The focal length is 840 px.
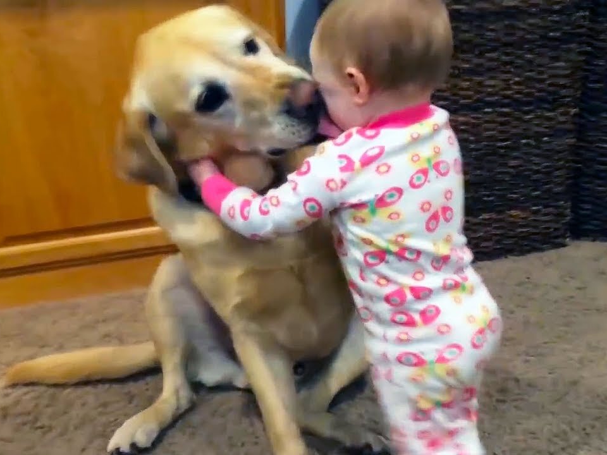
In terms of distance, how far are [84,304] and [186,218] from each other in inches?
25.6

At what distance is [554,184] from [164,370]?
0.96m

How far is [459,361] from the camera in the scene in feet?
3.24

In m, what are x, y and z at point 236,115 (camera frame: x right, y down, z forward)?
(-0.09, -0.14, 1.08)

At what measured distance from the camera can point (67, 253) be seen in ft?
5.71

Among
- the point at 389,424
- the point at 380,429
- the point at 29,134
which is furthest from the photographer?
the point at 29,134

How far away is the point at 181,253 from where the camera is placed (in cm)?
127

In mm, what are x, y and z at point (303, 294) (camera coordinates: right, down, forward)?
(0, 94, 1169)

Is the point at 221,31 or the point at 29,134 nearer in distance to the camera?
the point at 221,31

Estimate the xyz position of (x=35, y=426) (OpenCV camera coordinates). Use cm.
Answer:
(-43, 32, 133)

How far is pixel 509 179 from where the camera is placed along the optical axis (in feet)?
5.86

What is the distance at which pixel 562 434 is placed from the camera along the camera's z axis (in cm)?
125

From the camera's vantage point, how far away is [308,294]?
117 cm

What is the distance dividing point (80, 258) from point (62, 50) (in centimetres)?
44

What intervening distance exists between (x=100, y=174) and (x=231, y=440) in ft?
2.19

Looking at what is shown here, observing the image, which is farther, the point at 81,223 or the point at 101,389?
the point at 81,223

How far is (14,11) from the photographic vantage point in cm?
153

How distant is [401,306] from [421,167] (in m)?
0.17

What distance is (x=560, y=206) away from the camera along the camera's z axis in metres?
1.84

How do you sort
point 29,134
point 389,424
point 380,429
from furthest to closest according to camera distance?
1. point 29,134
2. point 380,429
3. point 389,424

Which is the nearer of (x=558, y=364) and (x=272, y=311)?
(x=272, y=311)

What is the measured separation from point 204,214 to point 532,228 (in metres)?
0.92

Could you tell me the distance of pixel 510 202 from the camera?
5.93 feet
